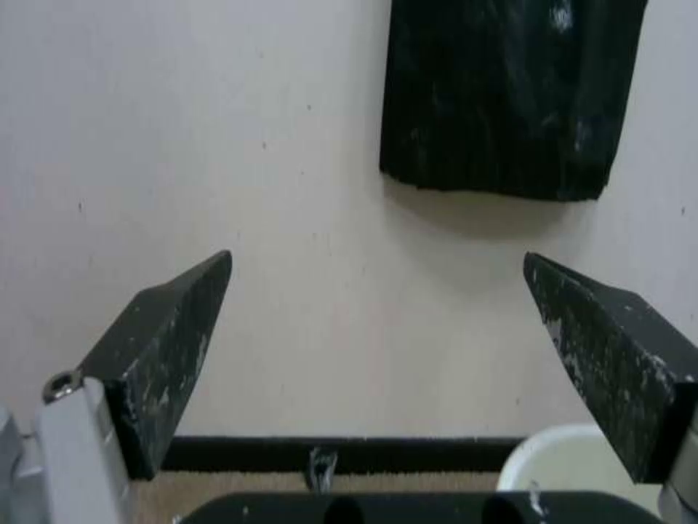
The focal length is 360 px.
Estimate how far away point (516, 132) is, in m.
0.428
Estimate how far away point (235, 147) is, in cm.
47.3
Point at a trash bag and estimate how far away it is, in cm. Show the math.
Pixel: (505, 102)
Edge pixels: (386, 82), (626, 102)
Apparent size = √((626 − 386)² + (102 − 82)²) = 241 px
Actual size ≈ 29.5 cm
Depth = focal length × actual size ÷ apparent size = 360 × 29.5 ÷ 241 = 44.1 cm
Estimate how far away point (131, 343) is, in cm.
8.0
